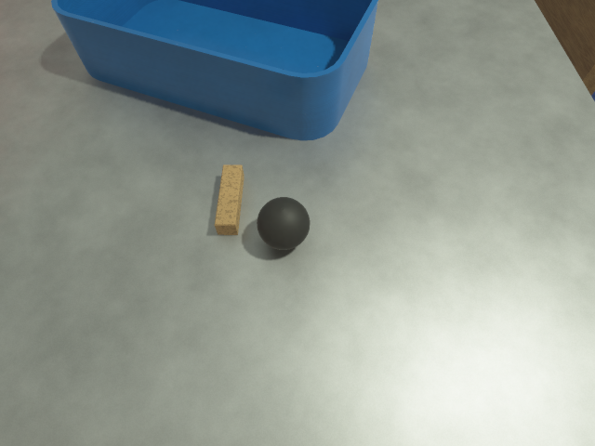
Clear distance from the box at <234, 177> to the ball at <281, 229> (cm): 2 cm
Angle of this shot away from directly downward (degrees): 31°
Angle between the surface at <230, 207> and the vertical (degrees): 90°
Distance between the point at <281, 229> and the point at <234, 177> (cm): 8 cm
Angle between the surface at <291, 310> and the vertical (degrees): 90°
